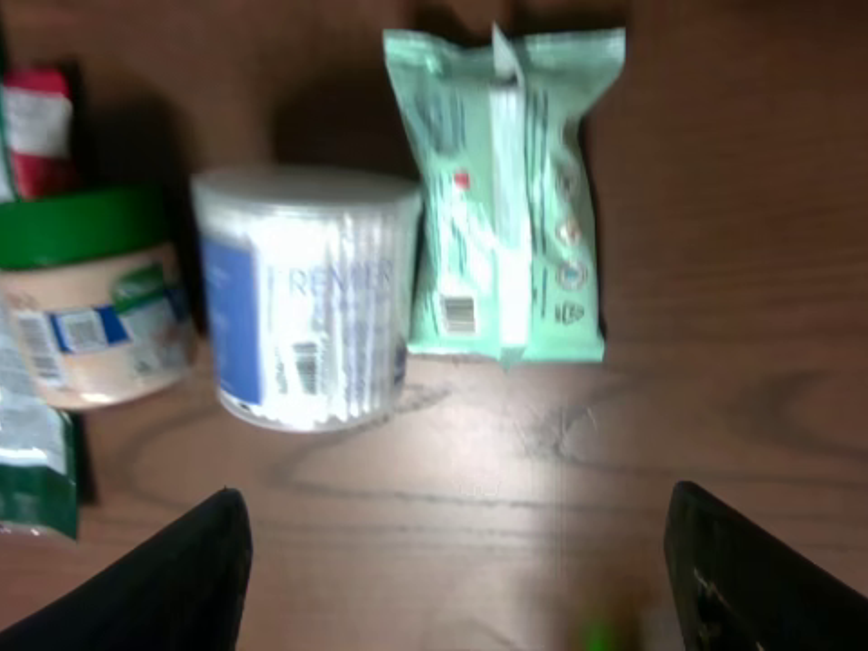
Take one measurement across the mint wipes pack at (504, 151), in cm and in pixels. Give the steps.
Real span ≈ 12.5 cm
Edges: (504, 37), (504, 362)
Span in the image = 362 - 37 = 325 px
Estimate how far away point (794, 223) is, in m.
0.23
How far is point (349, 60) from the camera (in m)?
0.23
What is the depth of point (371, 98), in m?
0.24
